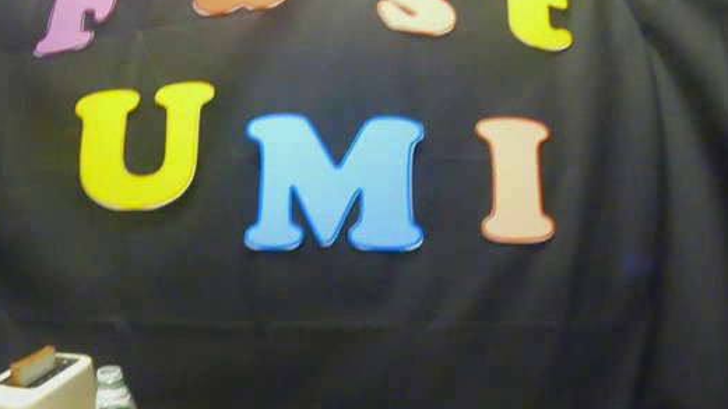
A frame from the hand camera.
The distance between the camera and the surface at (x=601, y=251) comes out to 91 centimeters.
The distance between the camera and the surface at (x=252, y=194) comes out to 88 centimeters.
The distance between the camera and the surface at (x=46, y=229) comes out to 83 centimeters.
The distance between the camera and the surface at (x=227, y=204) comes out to 87 centimeters.
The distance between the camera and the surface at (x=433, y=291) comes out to 89 centimeters.
